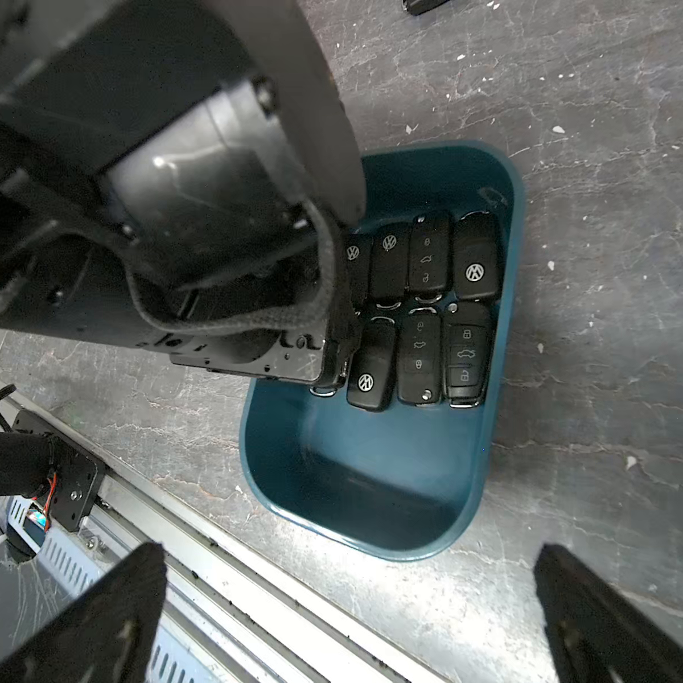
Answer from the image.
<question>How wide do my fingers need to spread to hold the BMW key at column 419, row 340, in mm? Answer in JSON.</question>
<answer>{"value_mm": 31}</answer>
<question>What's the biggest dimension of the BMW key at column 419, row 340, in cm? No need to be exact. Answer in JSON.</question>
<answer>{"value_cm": 7}</answer>
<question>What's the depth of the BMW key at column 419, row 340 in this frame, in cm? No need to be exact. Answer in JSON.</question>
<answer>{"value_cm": 28}</answer>
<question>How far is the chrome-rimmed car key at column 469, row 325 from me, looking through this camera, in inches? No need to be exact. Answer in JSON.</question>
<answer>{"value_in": 10}</answer>
